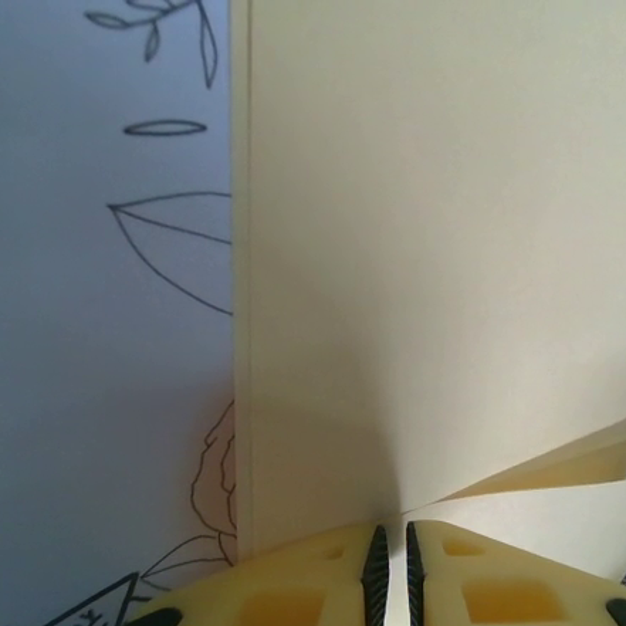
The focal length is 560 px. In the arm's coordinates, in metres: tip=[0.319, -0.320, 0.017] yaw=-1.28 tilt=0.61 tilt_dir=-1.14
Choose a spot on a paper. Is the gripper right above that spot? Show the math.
Paper: pixel (470, 178)
Spot straight below the gripper: (387, 538)
Error right in the image ≈ 0.014 m
Error up in the image ≈ 0.058 m
Image right, in the arm's axes = (cos(yaw), sin(yaw)) = (cos(-1.28), sin(-1.28)) = (0.287, -0.958)
Image up, in the arm's axes = (-sin(yaw), cos(yaw)) = (0.958, 0.287)
Move = error right × image right + error up × image up = 0.014 × (0.287, -0.958) + 0.058 × (0.958, 0.287) = (0.060, 0.003) m
Target = tip + move = (0.319, -0.320) + (0.060, 0.003) = (0.379, -0.317) m
Distance to move = √(0.060² + 0.003²) = 0.060 m
Lined up (within 0.02 m)? 0.060 ≥ 0.02, so no
